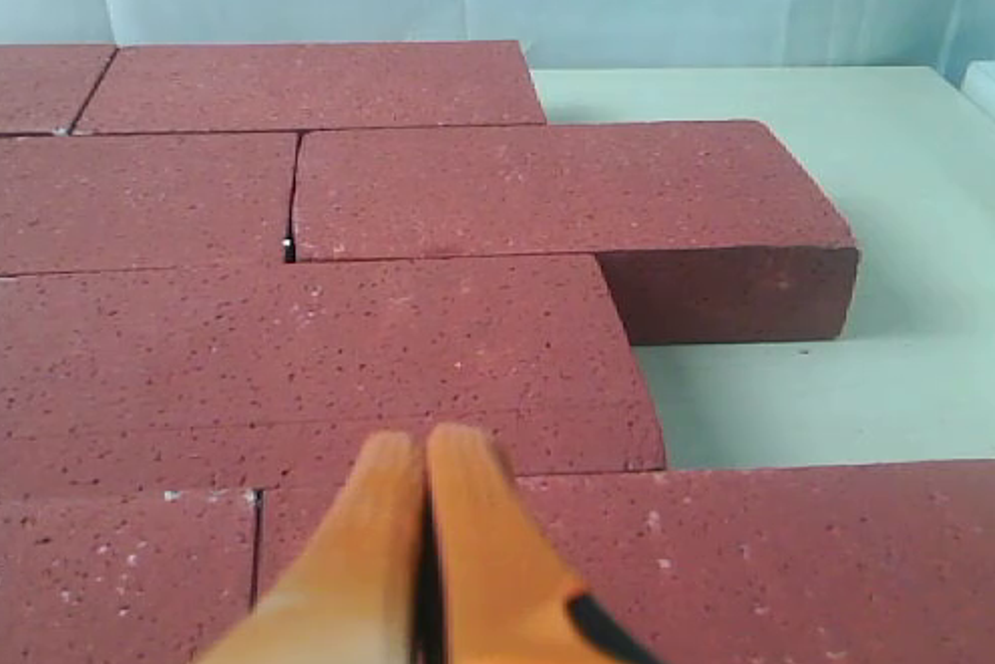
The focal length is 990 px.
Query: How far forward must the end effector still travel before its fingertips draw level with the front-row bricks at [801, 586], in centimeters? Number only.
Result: 11.7
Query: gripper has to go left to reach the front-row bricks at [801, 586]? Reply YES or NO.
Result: NO
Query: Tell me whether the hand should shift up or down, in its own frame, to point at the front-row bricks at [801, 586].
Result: down
